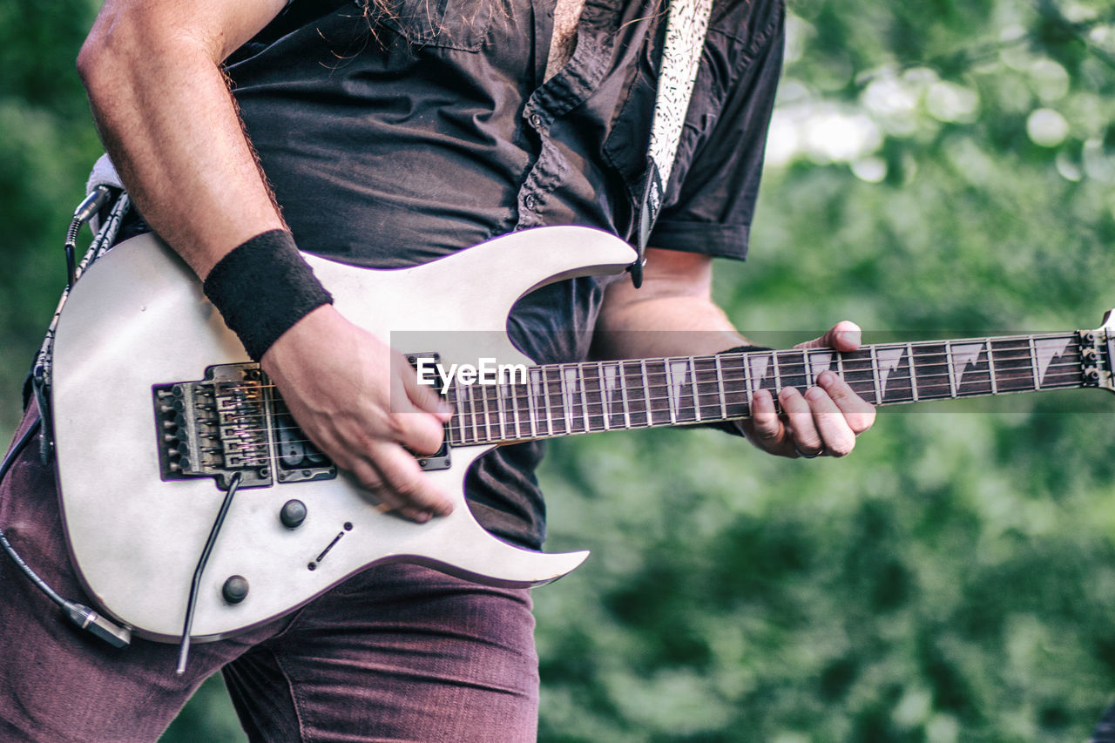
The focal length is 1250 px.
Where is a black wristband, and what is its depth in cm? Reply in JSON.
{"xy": [265, 289], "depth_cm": 83.3}
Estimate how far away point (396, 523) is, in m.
0.898
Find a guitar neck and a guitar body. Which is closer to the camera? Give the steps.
Guitar neck: pixel (760, 370), depth ~ 102.4 cm
Guitar body: pixel (253, 543), depth ~ 86.8 cm
Compare the depths: 86.8 < 102.4
Answer: guitar body
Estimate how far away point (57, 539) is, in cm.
84.5
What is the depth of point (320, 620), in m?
0.941
